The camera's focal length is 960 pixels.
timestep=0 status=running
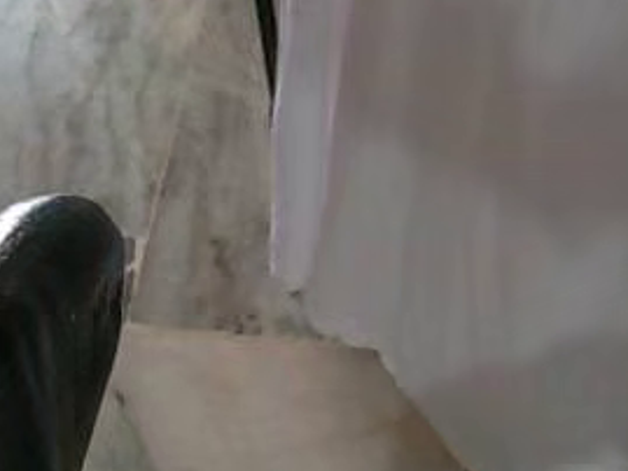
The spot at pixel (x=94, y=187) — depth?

97.7 centimetres

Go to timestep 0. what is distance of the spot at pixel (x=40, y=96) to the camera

104.5 centimetres

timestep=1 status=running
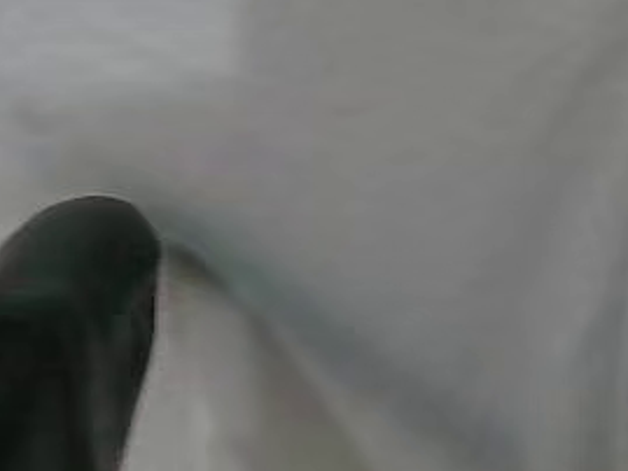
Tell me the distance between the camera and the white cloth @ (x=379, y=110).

8.4 centimetres

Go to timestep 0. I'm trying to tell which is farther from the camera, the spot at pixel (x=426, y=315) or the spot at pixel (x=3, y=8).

The spot at pixel (x=3, y=8)

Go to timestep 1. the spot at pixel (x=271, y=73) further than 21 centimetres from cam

No

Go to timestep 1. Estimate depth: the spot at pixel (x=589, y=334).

7.8 centimetres

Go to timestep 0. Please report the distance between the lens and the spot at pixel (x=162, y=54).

108.6 centimetres

